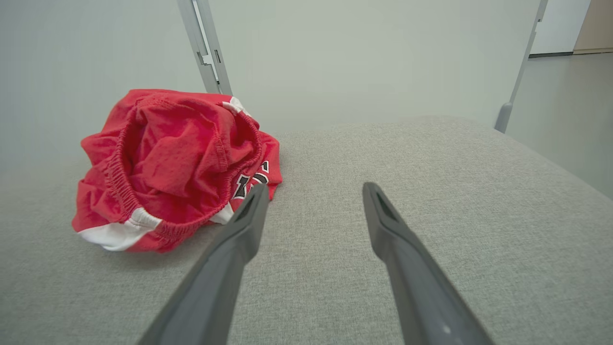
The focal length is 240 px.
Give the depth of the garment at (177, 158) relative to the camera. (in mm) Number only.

203

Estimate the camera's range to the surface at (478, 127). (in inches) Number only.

16.8

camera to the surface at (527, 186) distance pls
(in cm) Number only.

27.0

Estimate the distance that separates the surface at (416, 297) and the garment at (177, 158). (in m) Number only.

0.204

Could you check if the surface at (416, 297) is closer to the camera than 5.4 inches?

Yes

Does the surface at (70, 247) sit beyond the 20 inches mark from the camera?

No

